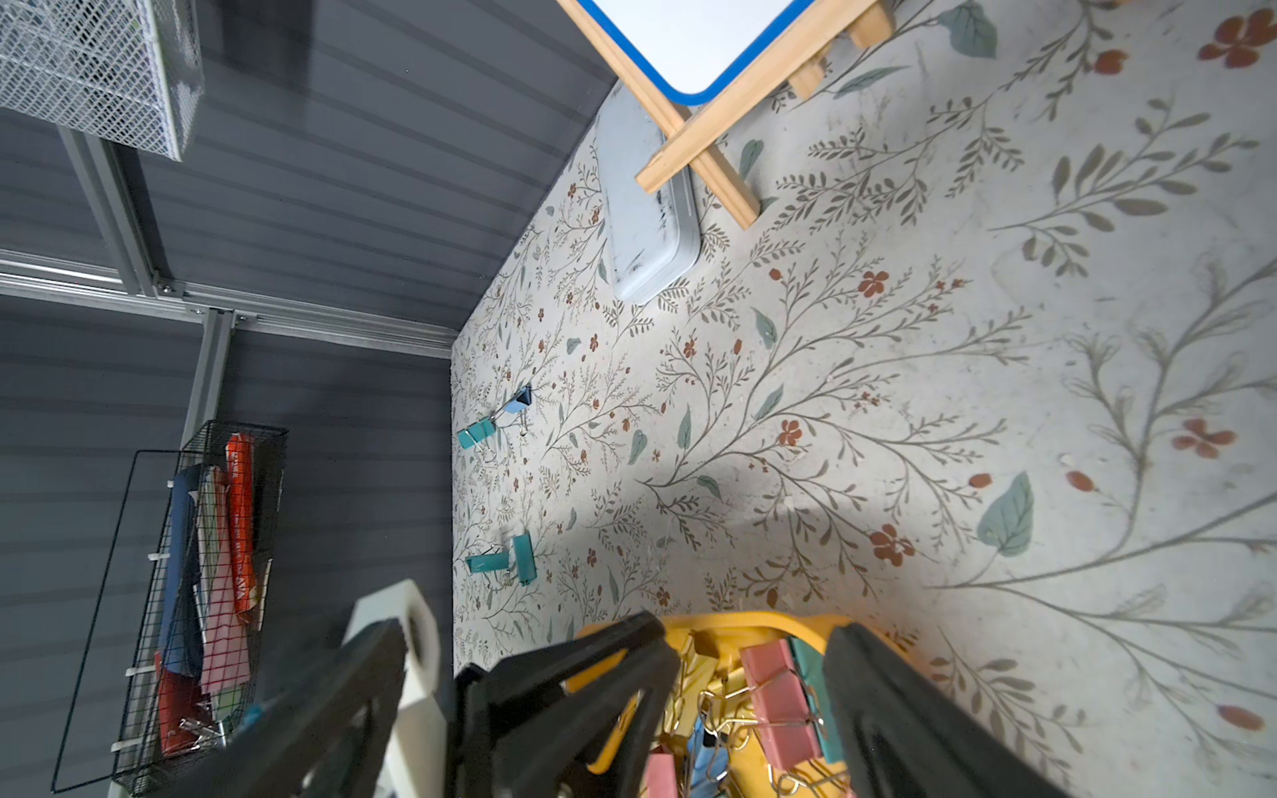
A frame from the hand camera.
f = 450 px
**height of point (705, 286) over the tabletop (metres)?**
0.000

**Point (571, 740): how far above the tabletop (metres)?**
0.149

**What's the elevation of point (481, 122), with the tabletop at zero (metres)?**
0.105

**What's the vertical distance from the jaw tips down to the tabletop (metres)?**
0.186

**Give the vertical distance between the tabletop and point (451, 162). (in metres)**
0.119

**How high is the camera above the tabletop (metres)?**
0.246

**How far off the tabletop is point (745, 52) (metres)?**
0.093

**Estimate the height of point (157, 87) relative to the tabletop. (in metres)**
0.355

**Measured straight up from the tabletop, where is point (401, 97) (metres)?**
0.188

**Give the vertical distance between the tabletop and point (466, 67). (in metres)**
0.138

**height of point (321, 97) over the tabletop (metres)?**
0.258

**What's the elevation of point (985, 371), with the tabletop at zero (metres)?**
0.000

